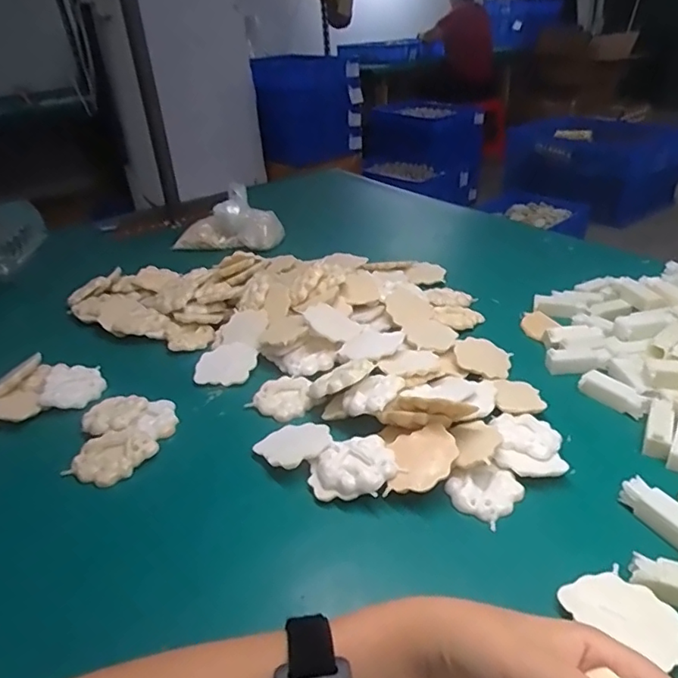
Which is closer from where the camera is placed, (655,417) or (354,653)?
(354,653)

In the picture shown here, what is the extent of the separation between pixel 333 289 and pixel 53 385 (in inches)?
12.52

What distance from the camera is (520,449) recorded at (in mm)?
459

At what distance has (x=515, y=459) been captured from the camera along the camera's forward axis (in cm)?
45.3

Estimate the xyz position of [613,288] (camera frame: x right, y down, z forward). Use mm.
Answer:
(340, -63, 686)

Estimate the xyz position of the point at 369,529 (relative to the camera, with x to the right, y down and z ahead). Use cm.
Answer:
(2.3, 14.5, 42.9)

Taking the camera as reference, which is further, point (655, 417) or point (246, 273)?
point (246, 273)

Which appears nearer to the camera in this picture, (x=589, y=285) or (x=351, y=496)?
(x=351, y=496)

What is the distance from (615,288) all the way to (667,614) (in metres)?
0.443

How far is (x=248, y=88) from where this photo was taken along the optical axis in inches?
94.59

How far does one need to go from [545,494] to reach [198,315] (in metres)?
0.449

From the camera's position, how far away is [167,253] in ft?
3.671

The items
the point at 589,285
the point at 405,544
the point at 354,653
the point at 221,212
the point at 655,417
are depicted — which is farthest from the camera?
the point at 221,212

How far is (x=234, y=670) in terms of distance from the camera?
27.5cm

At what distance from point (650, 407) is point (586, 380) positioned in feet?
0.204

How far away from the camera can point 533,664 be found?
0.237 m

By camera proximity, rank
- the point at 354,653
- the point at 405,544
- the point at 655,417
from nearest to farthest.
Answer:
the point at 354,653 < the point at 405,544 < the point at 655,417

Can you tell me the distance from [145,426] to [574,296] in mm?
515

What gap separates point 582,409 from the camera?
20.62 inches

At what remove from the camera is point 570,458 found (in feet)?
1.524

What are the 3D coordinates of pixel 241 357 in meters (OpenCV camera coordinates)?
(-0.106, 0.020, 0.611)

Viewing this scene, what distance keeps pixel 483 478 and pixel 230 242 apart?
624 millimetres

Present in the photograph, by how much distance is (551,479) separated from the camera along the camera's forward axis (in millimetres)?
441
